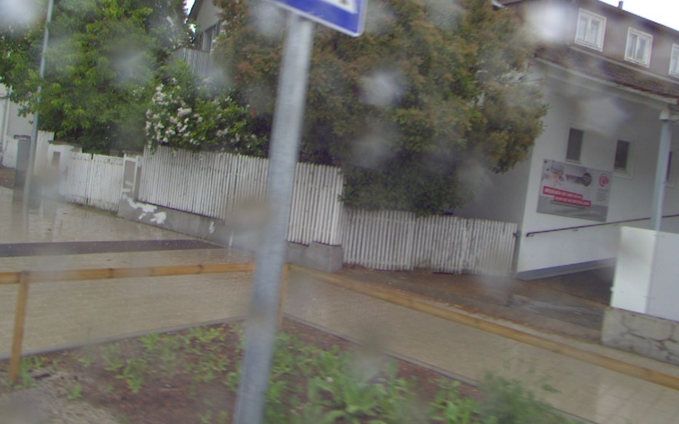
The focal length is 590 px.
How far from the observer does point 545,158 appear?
37.6 ft

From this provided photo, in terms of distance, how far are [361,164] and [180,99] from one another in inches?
164

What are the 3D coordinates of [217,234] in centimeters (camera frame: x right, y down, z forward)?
(-227, 40, 1095)

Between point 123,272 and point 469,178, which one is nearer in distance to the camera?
point 123,272

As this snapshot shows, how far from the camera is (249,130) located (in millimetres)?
11868

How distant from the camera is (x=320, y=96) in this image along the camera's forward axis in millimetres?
8262

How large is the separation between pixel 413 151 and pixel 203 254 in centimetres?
404

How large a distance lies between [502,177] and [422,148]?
3926 mm

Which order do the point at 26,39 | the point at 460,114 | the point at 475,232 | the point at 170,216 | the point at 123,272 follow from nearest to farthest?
the point at 123,272 → the point at 460,114 → the point at 475,232 → the point at 170,216 → the point at 26,39

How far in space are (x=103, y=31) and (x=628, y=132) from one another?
1367cm

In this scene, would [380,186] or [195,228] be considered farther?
[195,228]

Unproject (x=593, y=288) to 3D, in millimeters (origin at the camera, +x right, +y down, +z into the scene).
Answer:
(4540, 1315, 10707)

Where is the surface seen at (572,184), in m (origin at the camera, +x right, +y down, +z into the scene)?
(4.61, -0.53, 11.82)

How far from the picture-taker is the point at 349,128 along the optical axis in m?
8.37

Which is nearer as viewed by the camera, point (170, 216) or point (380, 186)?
point (380, 186)

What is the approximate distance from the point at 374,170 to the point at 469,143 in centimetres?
151

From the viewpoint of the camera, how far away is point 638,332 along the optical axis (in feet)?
21.8

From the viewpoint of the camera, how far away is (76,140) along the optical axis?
17.6 meters

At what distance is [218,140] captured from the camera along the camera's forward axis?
11.1m

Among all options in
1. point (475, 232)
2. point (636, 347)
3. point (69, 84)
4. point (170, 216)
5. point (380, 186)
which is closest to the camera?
point (636, 347)

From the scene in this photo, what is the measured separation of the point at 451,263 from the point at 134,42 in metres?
9.95

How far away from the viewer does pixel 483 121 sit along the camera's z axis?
29.0 ft

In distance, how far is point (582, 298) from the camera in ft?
32.9
